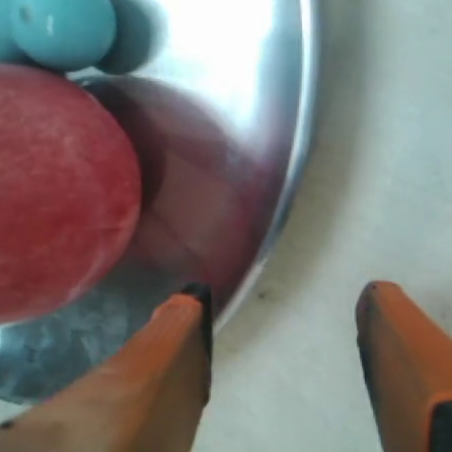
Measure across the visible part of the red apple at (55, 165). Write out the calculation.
True span ≈ 7.0 cm
Edge pixels: (55, 76), (55, 308)
Span in the image = 308 - 76 = 232 px
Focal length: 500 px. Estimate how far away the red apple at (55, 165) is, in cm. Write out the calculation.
Depth = focal length · true span / span in the image = 500 · 7.0 / 232 = 15.1 cm
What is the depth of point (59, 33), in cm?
15.4
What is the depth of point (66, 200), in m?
0.140
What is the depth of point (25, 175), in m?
0.132
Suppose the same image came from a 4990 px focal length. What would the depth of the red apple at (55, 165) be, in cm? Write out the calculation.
Depth = focal length · true span / span in the image = 4990 · 7.0 / 232 = 150.6 cm
